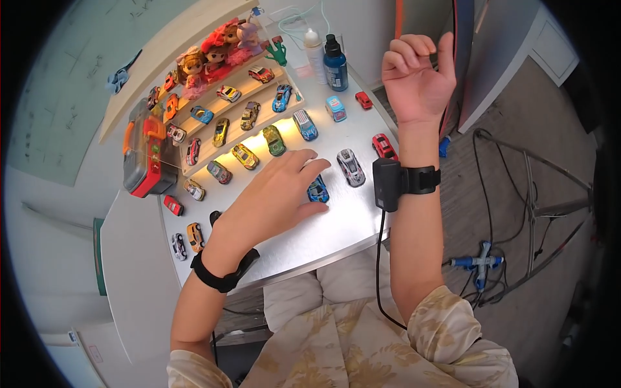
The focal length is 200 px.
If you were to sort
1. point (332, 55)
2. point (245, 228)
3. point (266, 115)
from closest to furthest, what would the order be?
point (245, 228)
point (332, 55)
point (266, 115)

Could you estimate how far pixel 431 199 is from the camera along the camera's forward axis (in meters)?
0.235

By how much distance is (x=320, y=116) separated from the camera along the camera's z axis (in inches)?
14.67

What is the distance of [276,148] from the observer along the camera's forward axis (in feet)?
1.170

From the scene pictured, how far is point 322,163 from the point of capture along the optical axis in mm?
282

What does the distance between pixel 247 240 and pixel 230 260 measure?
0.035 metres

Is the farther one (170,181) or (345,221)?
(170,181)

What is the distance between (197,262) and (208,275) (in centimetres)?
2.3

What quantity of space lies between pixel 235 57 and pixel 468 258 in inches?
52.70

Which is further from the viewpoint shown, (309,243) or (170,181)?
(170,181)

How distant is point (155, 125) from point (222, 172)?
0.250m

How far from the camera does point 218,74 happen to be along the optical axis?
1.049ft

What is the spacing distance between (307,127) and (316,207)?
0.488 ft

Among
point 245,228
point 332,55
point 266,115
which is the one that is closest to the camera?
point 245,228

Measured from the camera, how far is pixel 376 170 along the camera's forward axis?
23.7cm

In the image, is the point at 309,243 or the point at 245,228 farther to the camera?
the point at 309,243

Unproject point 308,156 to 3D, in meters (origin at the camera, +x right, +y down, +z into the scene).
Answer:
(0.001, -0.054, 0.293)

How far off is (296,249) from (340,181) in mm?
142

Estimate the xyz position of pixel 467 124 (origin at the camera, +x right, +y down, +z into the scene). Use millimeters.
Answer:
(916, -395, 811)

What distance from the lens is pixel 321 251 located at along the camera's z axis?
0.326 metres

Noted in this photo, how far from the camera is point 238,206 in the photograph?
0.738 feet

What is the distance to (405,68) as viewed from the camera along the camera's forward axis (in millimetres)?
182

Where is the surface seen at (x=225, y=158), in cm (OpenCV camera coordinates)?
(-17.8, -7.4, 40.1)
